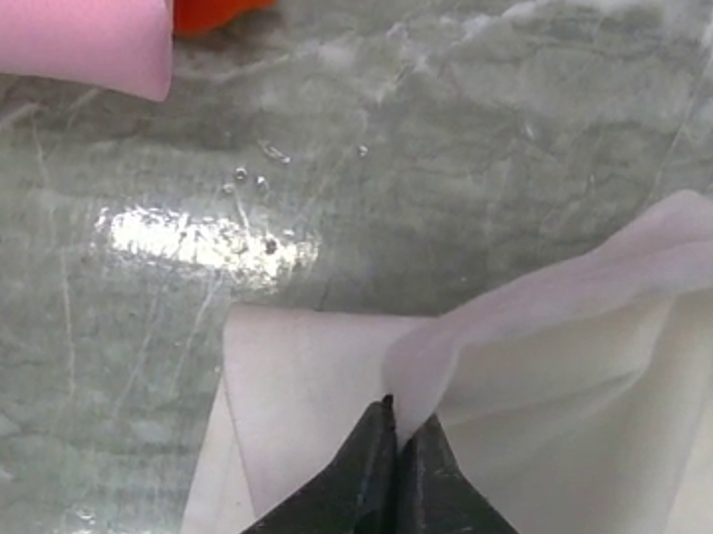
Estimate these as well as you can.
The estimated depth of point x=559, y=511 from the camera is 7.5 inches.
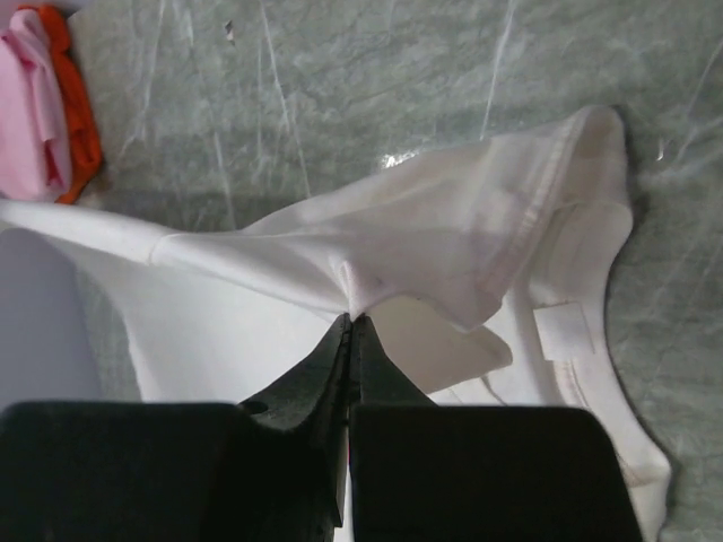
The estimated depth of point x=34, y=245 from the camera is 28.4 inches.
